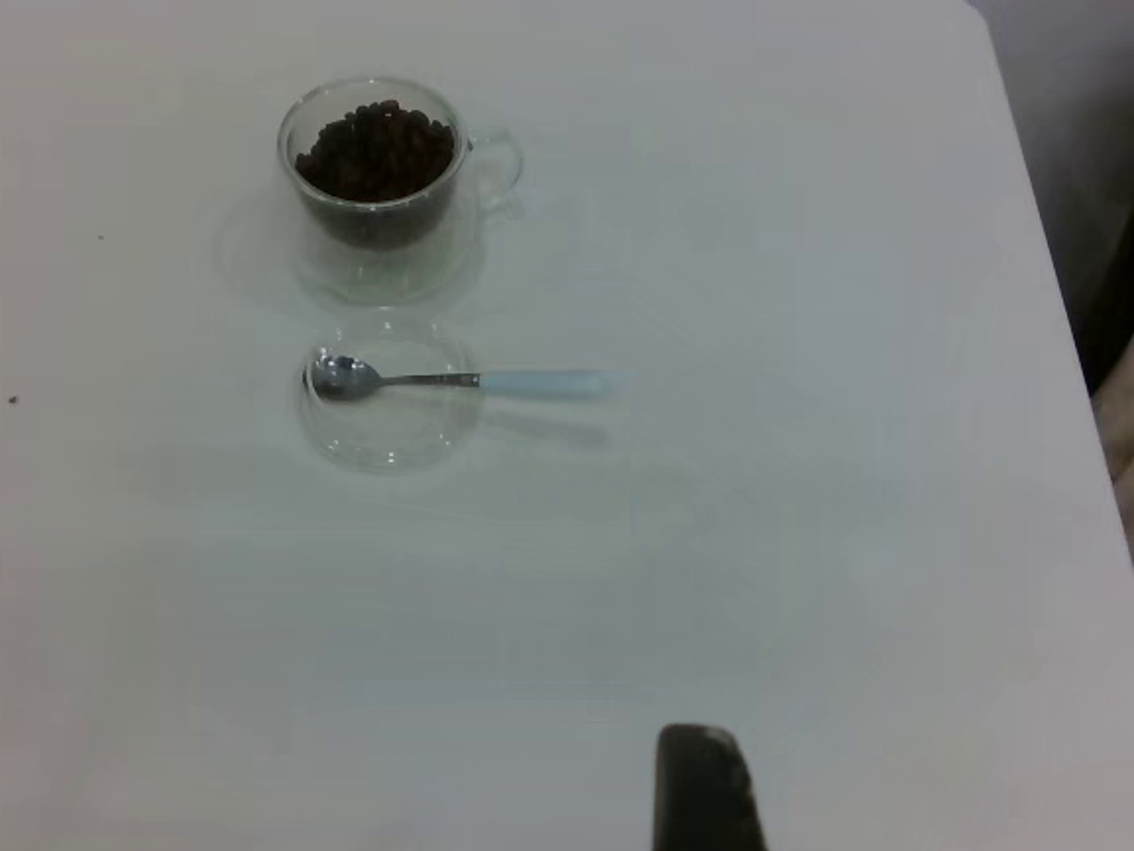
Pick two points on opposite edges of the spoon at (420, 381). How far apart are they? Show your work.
Real size: about 14.1 cm
Edges: (305, 373), (599, 395)
Size in the image = sqrt((599 - 305)^2 + (395 - 373)^2) = 295 px
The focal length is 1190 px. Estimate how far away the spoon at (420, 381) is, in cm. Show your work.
Depth = focal length * real size / size in the image = 1190 * 14.1 / 295 = 56.9 cm
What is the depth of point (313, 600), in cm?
51.7
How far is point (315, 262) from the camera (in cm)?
61.0
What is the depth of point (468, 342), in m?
0.592
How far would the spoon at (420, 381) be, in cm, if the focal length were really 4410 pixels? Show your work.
Depth = focal length * real size / size in the image = 4410 * 14.1 / 295 = 210.8 cm
